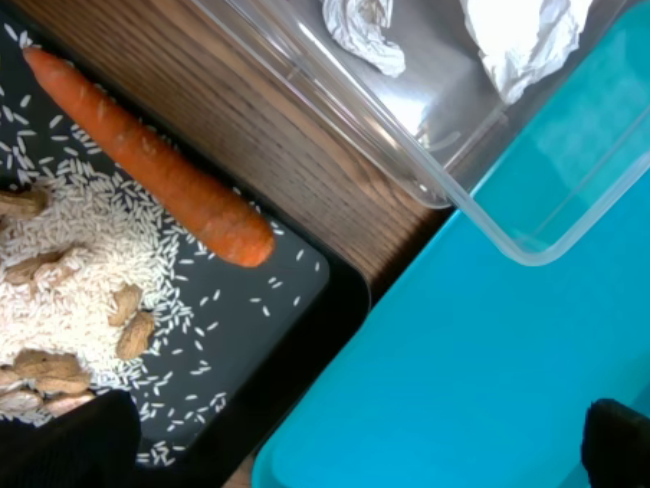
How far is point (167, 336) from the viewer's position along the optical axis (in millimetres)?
256

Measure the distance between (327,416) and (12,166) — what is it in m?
0.222

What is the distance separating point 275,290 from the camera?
26.6cm

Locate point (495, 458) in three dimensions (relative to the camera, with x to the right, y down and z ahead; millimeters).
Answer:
(138, 174, 365)

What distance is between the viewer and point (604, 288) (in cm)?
33.7

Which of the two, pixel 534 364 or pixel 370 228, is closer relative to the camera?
pixel 370 228

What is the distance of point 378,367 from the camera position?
0.999ft

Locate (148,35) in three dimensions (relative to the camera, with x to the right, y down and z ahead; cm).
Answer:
(-7.7, -9.2, 21.4)

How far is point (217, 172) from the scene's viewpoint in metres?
0.236

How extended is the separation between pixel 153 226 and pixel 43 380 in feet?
0.306

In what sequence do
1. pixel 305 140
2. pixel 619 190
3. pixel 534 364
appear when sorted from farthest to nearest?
pixel 534 364 > pixel 305 140 > pixel 619 190

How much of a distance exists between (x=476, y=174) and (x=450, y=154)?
0.064 ft

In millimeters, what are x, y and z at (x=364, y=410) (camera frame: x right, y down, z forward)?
(27, 113, 314)

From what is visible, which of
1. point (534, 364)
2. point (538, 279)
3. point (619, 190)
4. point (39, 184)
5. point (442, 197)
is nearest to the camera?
point (619, 190)

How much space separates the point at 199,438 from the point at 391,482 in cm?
15.2

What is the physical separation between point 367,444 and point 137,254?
20.1 cm

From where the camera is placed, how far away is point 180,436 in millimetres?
281

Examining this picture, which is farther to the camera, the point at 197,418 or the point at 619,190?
the point at 197,418

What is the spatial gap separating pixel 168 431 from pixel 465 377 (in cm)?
19.8

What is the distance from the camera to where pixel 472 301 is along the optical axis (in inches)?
12.07

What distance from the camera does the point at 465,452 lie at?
0.353 meters

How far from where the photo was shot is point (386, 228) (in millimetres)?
275

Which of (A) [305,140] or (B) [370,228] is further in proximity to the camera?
(B) [370,228]
